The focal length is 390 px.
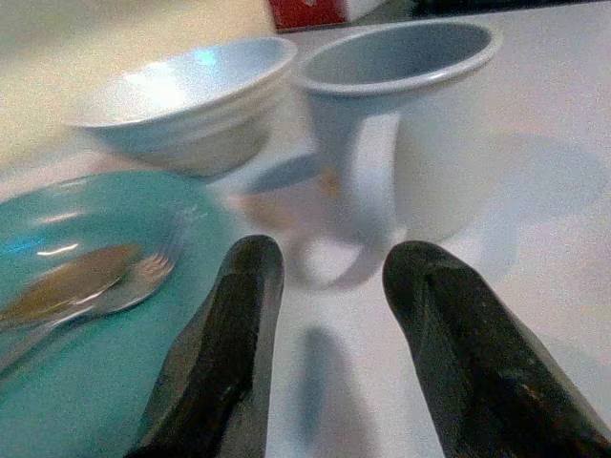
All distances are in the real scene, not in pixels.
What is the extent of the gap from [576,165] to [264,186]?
165mm

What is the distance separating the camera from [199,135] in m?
0.222

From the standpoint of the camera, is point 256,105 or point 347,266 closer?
point 347,266

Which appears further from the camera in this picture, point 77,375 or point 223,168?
point 223,168

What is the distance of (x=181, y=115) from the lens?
0.205m

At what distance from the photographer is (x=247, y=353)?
61mm

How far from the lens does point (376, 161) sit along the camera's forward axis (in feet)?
0.424

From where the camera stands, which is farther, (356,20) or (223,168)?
(356,20)

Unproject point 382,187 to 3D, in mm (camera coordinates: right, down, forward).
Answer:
(25, -12, 128)

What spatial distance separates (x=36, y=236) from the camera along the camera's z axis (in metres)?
0.208

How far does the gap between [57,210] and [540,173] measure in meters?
0.254

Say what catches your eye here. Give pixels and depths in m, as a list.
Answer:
- mug handle [363, 211]: 0.131 m

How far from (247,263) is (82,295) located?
0.131 metres

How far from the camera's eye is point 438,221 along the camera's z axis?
0.167 meters

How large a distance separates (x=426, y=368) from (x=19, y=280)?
207 millimetres

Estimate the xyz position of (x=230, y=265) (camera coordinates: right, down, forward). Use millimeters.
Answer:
(-16, 9, 82)

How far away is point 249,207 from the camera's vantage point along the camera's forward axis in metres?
0.227

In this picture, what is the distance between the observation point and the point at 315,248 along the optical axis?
186 millimetres
